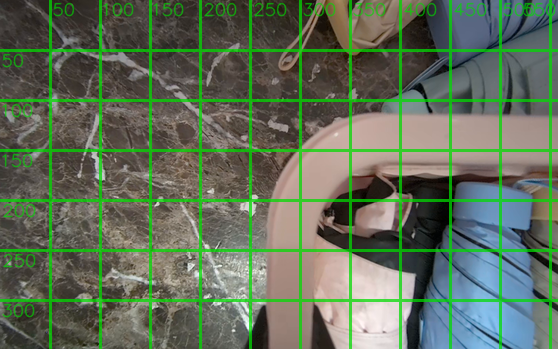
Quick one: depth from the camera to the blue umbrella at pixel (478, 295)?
Maybe 0.126 metres.

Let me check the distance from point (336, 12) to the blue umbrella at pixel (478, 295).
Straight line: 0.187 metres.

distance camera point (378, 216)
Approximately 0.140 metres.

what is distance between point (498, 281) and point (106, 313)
They're about 0.307 metres apart.

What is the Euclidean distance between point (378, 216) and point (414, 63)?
It's about 0.136 metres.

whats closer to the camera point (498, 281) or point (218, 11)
That would be point (498, 281).

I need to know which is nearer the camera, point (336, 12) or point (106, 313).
Should be point (336, 12).

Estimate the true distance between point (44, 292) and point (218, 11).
Estimated: 0.284 metres.

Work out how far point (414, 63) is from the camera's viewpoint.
0.196 metres or so.

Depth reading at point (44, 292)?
Point (44, 292) sits about 0.224 metres away.

